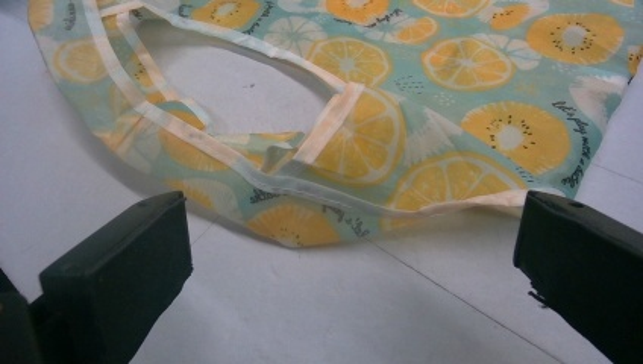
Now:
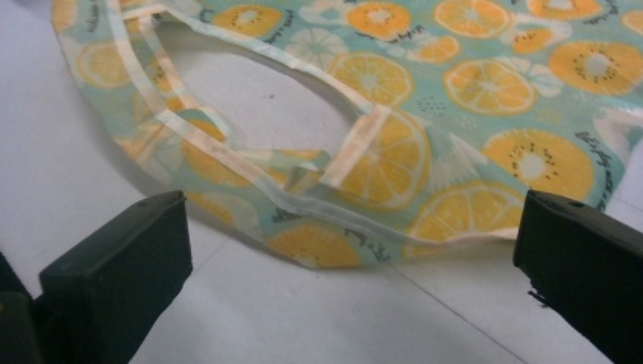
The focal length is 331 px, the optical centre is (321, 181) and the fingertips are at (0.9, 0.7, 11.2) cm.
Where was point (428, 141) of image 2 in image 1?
[402, 116]
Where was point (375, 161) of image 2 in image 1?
[349, 137]
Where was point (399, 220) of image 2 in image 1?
[377, 195]
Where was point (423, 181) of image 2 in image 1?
[400, 155]
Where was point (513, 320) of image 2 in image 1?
[494, 288]
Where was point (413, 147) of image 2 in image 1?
[387, 122]
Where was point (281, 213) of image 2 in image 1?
[258, 193]
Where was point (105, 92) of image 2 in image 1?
[83, 87]
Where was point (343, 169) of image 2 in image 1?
[317, 145]
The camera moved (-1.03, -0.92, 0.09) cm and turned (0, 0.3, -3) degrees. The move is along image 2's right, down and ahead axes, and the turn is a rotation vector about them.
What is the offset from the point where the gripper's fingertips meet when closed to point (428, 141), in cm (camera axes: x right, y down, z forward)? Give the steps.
In image 1: (402, 116)
Lens distortion: small
Without the rotation = (402, 116) rotated by (0, -0.3, 3) degrees = (403, 120)
Disparity in x = 403 - 428 = -25 px
Pixels from centre = 403 - 321 = 82 px
Depth = (focal length * move right - pixels from centre * move ahead) / disparity = (331 * (-1.03) - 82 * 0.09) / (-25) = (-340.93 - 7.38) / (-25) = -348.31 / (-25) = 13.9 cm
Right of the camera = (x - centre x) * depth / focal length = (428 - 321) * 13.9 / 331 = 4.5 cm
Down from the camera = (y - centre y) * depth / focal length = (141 - 181) * 13.9 / 331 = -1.7 cm
Offset = (right, down, depth) - fingertips = (4.5, -1.7, 13.9) - (0.9, 0.7, 11.2) = (3.6, -2.4, 2.7) cm
Would the fingertips close on that exact spot? no
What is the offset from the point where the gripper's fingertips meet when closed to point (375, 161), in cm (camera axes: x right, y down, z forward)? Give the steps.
In image 1: (349, 137)
Lens distortion: small
Without the rotation = (349, 137) rotated by (0, -0.3, 3) degrees = (350, 138)
Disparity in x = 350 - 375 = -25 px
Pixels from centre = 350 - 321 = 29 px
Depth = (focal length * move right - pixels from centre * move ahead) / disparity = (331 * (-1.03) - 29 * 0.09) / (-25) = (-340.93 - 2.61) / (-25) = -343.54 / (-25) = 13.7 cm
Right of the camera = (x - centre x) * depth / focal length = (375 - 321) * 13.7 / 331 = 2.2 cm
Down from the camera = (y - centre y) * depth / focal length = (161 - 181) * 13.7 / 331 = -0.8 cm
Offset = (right, down, depth) - fingertips = (2.2, -0.8, 13.7) - (0.9, 0.7, 11.2) = (1.3, -1.5, 2.5) cm
Would the fingertips close on that exact spot? no
